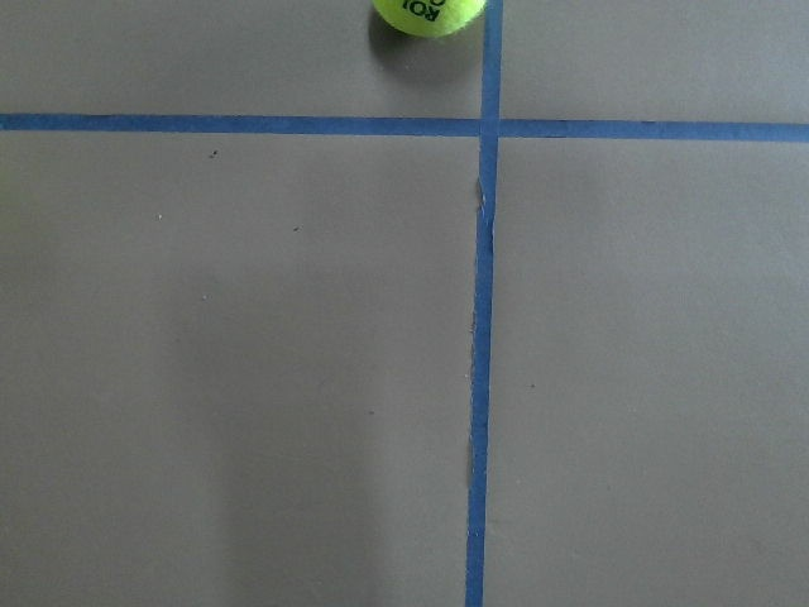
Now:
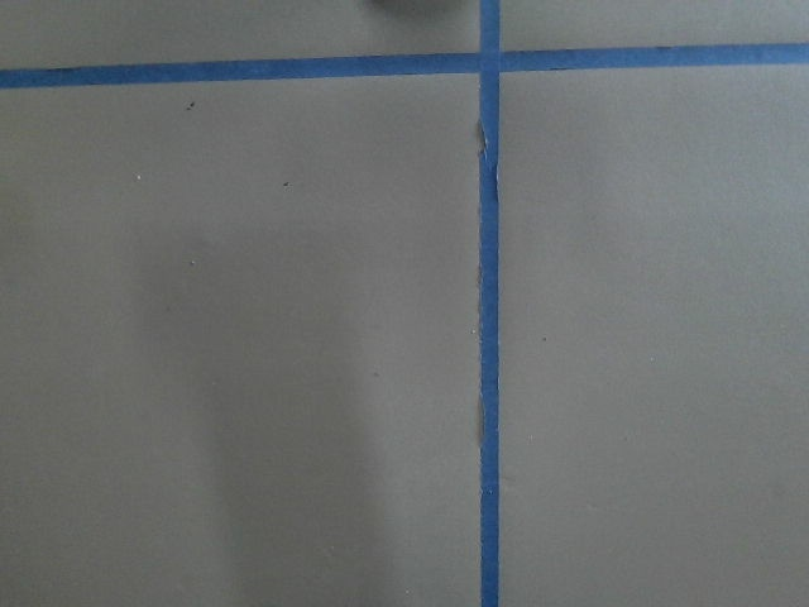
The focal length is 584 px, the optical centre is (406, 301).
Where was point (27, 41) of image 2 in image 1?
[68, 89]
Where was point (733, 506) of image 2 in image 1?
[713, 559]
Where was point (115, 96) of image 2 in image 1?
[145, 142]
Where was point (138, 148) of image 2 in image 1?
[162, 190]
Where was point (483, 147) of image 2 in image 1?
[481, 203]
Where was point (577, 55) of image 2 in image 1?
[569, 125]
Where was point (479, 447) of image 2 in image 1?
[467, 488]
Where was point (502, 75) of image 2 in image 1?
[500, 140]
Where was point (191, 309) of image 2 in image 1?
[199, 341]
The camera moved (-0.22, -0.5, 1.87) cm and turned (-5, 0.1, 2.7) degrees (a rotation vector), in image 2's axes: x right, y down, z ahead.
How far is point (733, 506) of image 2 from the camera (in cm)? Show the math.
Match in image 1: (713, 559)
Lens distortion: small
With the camera's turn undone = (713, 559) rotated by (5, -0.1, -2.7) degrees = (712, 486)
Shift in x = 712 − 733 = -21 px
Pixels from centre = 712 − 406 = 306 px
Depth = (focal length × move right − pixels from centre × move ahead) ÷ shift = (584 × (-0.22) − 306 × 1.87) ÷ (-21) = (-128.48 − 572.22) ÷ (-21) = -700.7 ÷ (-21) = 33.4 cm
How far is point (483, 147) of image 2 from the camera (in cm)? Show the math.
Match in image 1: (481, 203)
Lens distortion: small
With the camera's turn undone = (481, 203) rotated by (5, -0.1, -2.7) degrees = (475, 146)
Shift in x = 475 − 483 = -8 px, too small to triangulate
Estimated depth ≈ 31.1 cm
